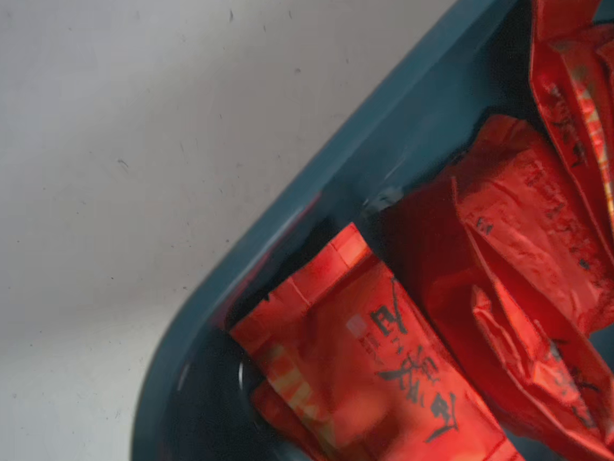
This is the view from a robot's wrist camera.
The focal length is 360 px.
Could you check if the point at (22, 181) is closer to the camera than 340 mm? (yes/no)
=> Yes.
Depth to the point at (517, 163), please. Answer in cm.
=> About 13.3 cm.
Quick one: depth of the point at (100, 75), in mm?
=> About 204 mm.
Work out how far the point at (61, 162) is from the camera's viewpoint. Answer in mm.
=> About 200 mm.
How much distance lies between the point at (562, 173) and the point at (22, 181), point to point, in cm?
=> About 25.8 cm.
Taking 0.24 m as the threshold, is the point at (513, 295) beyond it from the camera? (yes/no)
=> No.
